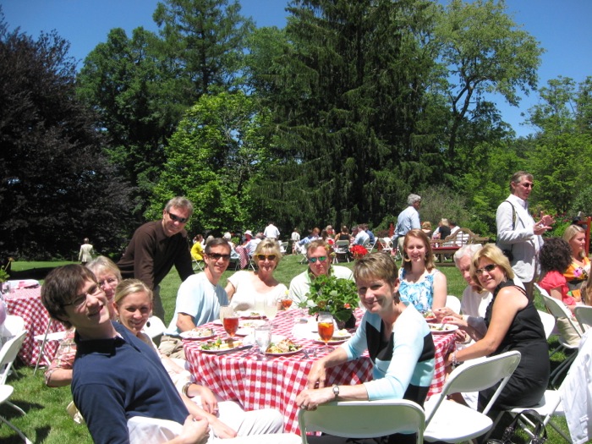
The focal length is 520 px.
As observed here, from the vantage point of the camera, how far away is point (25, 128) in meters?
19.0

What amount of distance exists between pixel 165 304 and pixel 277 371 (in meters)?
8.74

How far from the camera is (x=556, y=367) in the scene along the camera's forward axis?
5.29 meters

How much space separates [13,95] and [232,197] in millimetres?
14696

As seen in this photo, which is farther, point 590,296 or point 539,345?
point 590,296

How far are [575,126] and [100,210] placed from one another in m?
24.6

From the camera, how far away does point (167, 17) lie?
3612 cm

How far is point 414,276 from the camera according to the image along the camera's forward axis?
4820 mm

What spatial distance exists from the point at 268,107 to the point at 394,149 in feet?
26.4

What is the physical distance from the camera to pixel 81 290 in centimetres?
201

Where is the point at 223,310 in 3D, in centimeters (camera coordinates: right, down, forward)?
(-48, 59, 343)

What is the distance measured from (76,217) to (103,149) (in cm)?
649

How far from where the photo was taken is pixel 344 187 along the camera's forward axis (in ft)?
92.5

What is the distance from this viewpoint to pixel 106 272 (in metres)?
4.00

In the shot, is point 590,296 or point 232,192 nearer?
point 590,296

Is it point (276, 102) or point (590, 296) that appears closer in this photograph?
point (590, 296)

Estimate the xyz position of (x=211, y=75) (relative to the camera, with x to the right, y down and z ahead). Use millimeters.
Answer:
(-5971, -10381, 36938)

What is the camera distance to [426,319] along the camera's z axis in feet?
12.5

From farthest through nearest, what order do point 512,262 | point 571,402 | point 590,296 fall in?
point 512,262 → point 590,296 → point 571,402

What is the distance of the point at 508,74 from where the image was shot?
33.8 m

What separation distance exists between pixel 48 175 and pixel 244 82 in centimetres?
2010

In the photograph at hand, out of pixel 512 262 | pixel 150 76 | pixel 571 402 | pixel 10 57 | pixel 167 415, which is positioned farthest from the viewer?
pixel 150 76

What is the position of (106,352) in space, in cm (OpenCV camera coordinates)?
(-72, 50, 199)
